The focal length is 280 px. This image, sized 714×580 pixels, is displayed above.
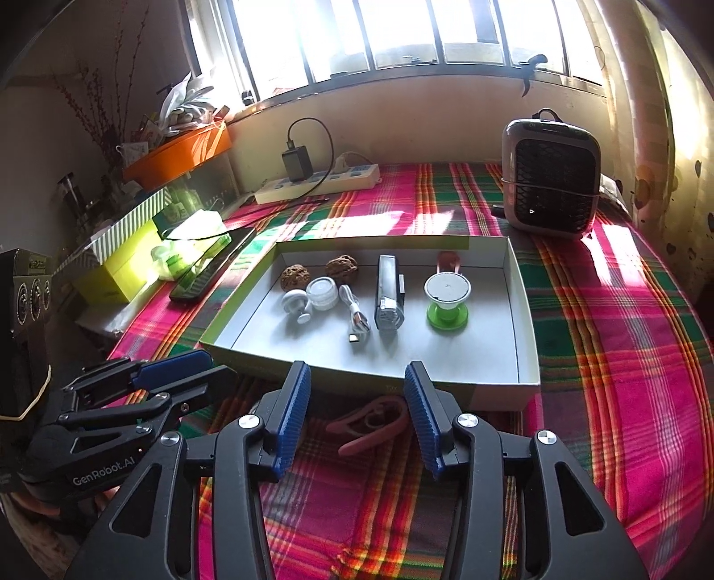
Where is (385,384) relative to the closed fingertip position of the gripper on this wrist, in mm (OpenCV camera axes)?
(16, 12, 21)

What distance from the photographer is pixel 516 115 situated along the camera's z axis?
0.383 metres

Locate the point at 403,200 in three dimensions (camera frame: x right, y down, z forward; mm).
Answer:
(74, -150, 393)

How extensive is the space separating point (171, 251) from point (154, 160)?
0.813 feet

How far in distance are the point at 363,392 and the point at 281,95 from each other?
0.626 m

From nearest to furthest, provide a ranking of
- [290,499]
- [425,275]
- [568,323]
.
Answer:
[290,499] → [568,323] → [425,275]

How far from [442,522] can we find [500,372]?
10.5 centimetres

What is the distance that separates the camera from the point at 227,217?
533 mm

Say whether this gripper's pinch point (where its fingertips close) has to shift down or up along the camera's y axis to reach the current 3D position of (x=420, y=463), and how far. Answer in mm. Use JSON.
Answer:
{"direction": "down", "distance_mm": 59}

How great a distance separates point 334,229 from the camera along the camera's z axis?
1.182ft

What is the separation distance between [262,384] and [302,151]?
0.448 m

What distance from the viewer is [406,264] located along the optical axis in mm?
264

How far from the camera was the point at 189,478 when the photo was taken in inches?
2.31

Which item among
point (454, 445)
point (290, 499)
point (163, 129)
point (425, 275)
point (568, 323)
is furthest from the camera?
point (163, 129)

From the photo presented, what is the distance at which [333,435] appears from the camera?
0.162 metres

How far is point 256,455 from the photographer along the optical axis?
0.067 metres

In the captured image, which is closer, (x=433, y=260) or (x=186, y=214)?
(x=433, y=260)

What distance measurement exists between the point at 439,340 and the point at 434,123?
474 mm

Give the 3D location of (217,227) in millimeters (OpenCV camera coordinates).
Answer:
(-232, -121, 411)

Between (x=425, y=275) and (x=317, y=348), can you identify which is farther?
(x=425, y=275)

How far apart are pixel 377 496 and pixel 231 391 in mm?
104

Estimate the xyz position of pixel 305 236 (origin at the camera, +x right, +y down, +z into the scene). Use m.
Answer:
(-0.067, -0.086, 0.364)

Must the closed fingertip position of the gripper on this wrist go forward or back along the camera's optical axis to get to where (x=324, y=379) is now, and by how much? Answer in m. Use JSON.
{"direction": "forward", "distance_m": 0.038}

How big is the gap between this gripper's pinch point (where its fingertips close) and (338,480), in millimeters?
73

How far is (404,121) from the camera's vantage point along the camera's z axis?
1.539 feet

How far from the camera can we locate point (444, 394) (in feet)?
0.309
